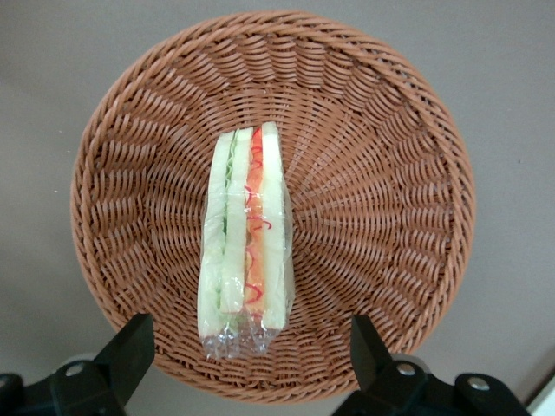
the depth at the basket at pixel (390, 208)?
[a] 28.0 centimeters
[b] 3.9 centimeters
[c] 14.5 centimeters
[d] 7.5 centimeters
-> a
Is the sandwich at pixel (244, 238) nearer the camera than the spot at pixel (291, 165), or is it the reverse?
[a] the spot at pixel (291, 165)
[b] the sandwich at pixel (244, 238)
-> b
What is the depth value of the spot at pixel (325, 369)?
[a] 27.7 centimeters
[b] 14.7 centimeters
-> a
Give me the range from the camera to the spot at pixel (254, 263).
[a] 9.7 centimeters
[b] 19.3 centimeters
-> b
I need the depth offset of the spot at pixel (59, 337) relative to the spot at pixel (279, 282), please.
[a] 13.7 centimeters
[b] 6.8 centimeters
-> a
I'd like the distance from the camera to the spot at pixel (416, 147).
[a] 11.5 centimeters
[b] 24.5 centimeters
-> b
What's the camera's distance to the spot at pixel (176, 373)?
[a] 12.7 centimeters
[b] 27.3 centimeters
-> b
